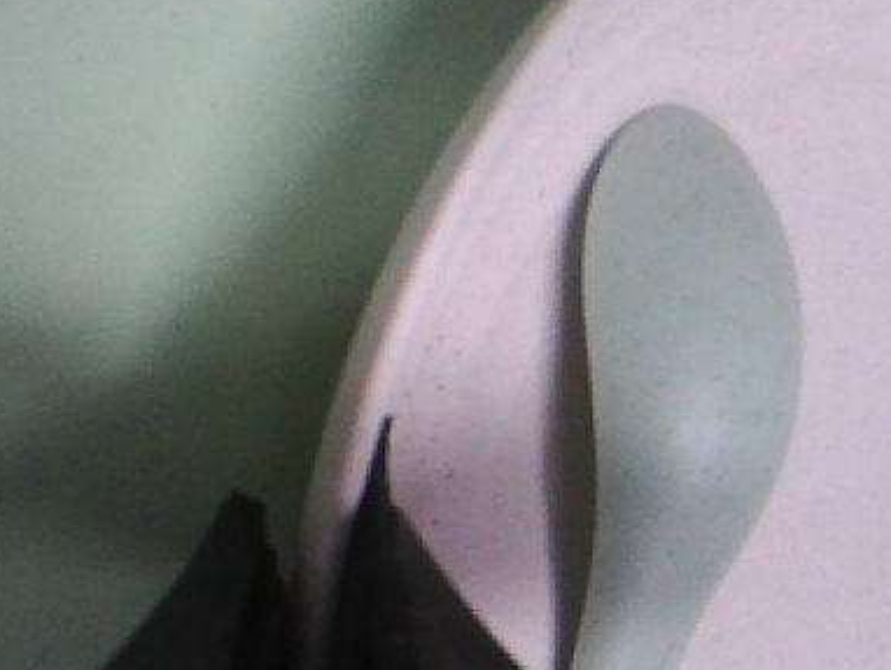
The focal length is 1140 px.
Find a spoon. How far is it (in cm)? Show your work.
Location: (686, 262)
Edge pixels: (680, 654), (698, 115)
Size in the image = √((698 − 680)² + (654 − 115)²) = 539 px
Physical size ≈ 8.0 cm
Depth = focal length × physical size / size in the image = 1140 × 8.0 / 539 = 16.9 cm
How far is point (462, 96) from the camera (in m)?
0.154
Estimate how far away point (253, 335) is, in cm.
13.8
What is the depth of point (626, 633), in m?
0.167
